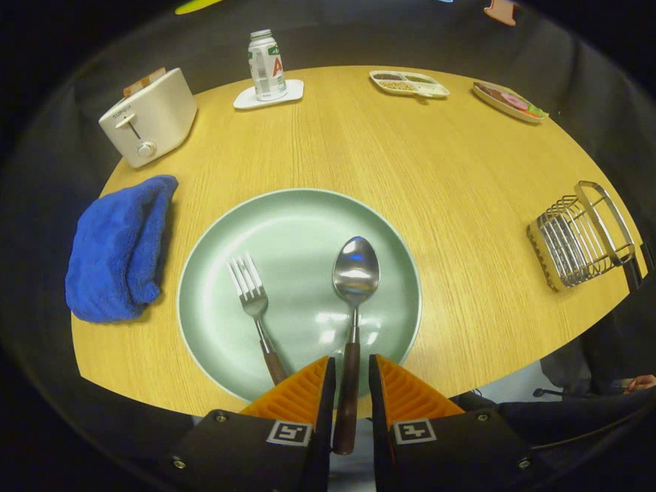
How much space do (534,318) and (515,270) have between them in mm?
62

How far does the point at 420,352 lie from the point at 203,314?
18.1cm

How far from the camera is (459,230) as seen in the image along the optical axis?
22.0cm

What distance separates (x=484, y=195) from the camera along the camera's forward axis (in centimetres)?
24.2

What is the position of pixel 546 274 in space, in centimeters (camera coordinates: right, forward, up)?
(23.2, 18.3, -3.0)

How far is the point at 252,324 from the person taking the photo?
0.18 metres

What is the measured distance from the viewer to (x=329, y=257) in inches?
7.96

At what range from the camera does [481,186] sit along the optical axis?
24.9 cm

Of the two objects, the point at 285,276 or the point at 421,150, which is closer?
the point at 285,276

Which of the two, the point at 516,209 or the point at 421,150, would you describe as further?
the point at 421,150

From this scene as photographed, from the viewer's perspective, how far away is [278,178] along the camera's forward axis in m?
0.26

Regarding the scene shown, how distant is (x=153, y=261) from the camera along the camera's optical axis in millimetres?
184

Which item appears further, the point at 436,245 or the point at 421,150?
the point at 421,150

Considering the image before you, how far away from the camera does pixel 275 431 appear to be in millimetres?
59

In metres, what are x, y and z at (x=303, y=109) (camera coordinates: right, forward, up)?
(-0.048, 0.349, 0.264)

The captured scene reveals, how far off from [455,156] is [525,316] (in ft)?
0.80

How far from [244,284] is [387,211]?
0.15 meters
